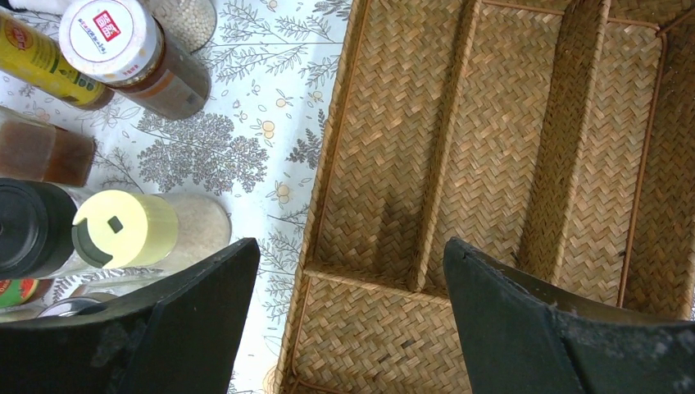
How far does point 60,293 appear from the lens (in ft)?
1.023

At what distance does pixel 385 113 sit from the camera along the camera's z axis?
30.6cm

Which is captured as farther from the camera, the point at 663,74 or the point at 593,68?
the point at 663,74

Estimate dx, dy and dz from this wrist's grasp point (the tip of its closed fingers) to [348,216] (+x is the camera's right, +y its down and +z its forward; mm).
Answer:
(-1, -6, 151)

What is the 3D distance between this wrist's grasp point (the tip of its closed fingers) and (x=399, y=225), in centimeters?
15.4

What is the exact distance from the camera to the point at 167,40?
9.98 inches

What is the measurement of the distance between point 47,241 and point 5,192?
3.8cm

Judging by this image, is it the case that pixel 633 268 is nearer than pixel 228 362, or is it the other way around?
pixel 228 362

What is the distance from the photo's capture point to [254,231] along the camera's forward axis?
30.8cm

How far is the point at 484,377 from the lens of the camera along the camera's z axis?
0.342ft

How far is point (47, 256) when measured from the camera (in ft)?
0.688

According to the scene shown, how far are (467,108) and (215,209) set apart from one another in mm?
229

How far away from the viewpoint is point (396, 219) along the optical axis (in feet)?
0.978

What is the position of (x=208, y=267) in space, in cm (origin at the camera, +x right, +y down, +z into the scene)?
(-4.3, 2.0, 10.7)

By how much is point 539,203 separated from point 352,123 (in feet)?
0.538

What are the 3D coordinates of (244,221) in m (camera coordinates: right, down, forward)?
(-0.093, 0.017, 0.309)

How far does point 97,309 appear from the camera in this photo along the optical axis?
0.251 ft

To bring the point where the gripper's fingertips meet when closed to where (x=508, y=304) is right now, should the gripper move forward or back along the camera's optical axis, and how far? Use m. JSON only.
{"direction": "back", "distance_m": 0.062}

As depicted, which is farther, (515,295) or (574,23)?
(574,23)

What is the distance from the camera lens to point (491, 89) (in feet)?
0.983

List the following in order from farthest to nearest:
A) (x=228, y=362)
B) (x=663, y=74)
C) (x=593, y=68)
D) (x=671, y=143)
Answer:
(x=663, y=74) → (x=671, y=143) → (x=593, y=68) → (x=228, y=362)

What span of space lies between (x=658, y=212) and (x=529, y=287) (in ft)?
0.827

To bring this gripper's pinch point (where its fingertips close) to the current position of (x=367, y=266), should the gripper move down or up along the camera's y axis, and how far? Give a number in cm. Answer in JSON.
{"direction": "down", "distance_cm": 3.6}

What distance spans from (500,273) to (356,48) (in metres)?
0.256

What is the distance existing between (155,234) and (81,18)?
154 millimetres

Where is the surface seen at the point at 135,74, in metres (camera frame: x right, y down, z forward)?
(-0.147, -0.086, 0.239)

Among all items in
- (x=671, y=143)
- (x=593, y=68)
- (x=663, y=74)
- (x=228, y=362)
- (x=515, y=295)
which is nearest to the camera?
(x=515, y=295)
